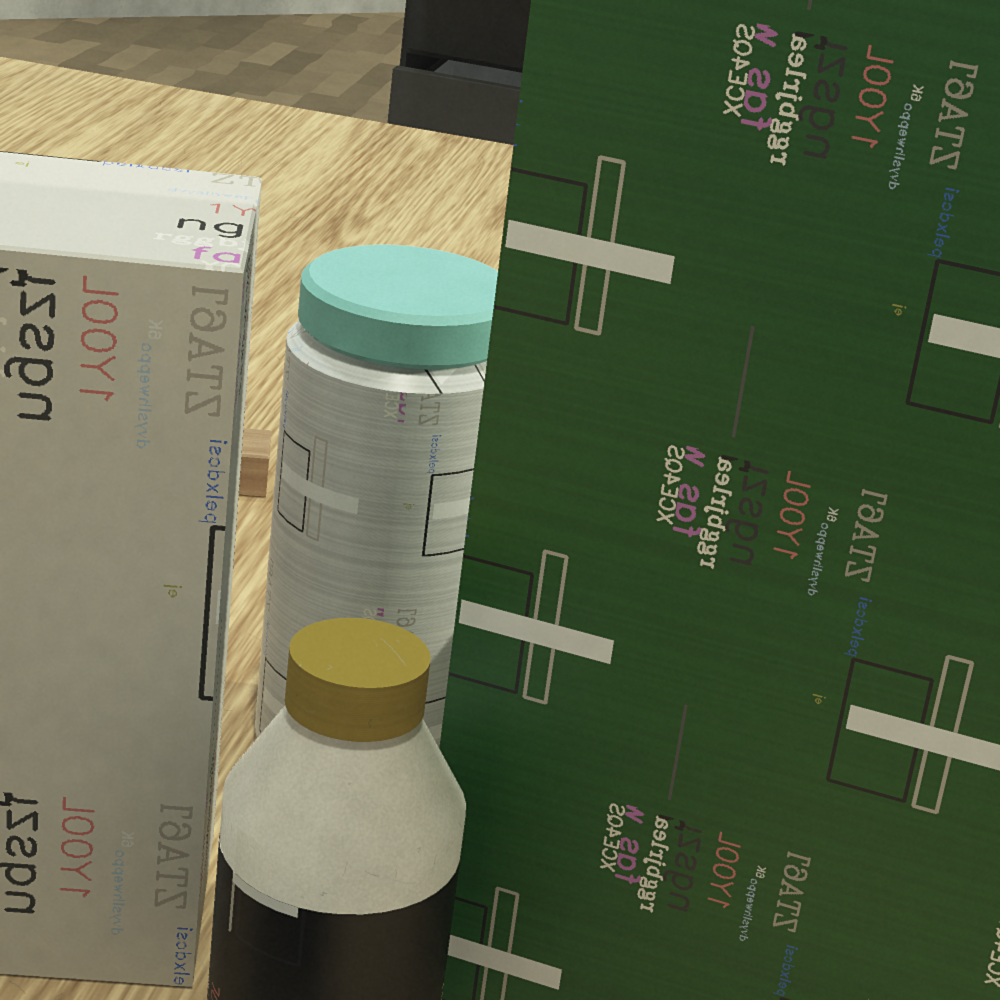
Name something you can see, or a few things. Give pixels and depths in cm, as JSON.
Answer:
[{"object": "bottle", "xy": [340, 831], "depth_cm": 45.6}]

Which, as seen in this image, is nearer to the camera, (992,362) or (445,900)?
(992,362)

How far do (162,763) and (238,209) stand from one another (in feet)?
0.428

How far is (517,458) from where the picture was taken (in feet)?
1.557

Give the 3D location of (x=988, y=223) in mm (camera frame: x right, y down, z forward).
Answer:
(94, -53, 422)

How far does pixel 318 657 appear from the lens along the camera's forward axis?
0.460m

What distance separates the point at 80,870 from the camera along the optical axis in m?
0.527

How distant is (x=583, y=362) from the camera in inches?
18.15

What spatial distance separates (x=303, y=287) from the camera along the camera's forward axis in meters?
0.584

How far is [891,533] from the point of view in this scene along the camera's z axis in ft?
1.483

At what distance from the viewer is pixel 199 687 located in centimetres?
50.7

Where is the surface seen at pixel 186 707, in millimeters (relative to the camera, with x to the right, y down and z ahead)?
(-73, 48, 509)

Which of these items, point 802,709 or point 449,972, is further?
point 449,972

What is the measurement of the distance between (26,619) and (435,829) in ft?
0.354

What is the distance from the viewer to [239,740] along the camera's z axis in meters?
0.651

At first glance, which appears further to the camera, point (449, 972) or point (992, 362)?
point (449, 972)

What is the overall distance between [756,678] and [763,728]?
0.012m

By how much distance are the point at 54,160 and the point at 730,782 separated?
214mm
